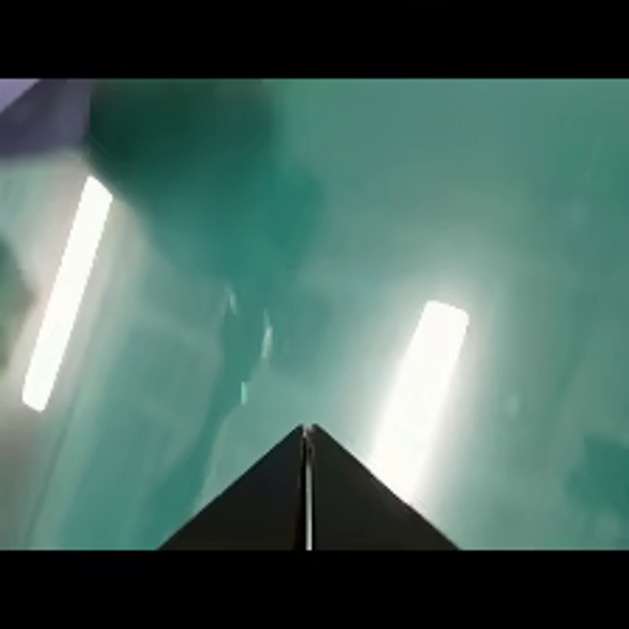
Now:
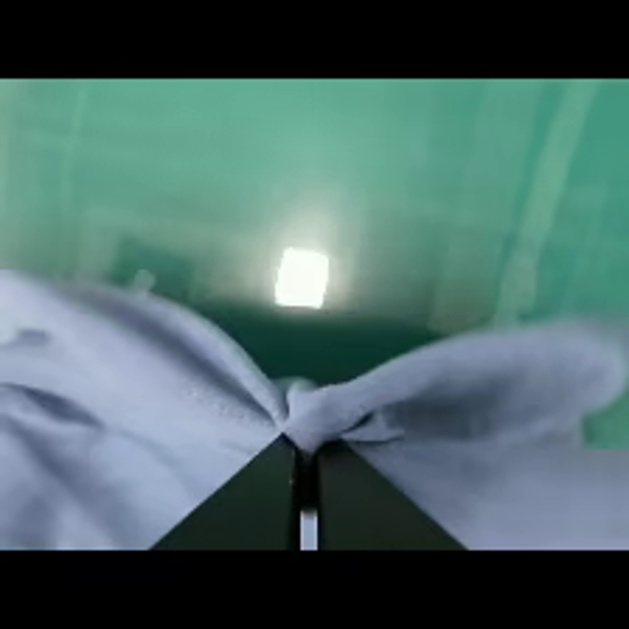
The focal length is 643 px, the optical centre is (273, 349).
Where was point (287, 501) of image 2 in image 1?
on the gripper
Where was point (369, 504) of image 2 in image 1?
on the gripper
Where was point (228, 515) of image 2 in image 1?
on the gripper
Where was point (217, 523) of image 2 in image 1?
on the gripper
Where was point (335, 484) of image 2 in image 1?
on the gripper
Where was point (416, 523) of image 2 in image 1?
on the gripper
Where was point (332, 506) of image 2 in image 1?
on the gripper
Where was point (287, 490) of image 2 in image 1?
on the gripper
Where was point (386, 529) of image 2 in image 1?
on the gripper
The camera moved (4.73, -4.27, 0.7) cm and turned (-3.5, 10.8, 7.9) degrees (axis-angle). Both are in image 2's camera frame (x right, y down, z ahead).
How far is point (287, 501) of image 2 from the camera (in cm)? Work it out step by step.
In image 1: it moves with the camera, so can't triangulate
Depth ≈ 12.1 cm
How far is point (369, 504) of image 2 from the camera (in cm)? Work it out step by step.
In image 1: it moves with the camera, so can't triangulate
Depth ≈ 12.2 cm
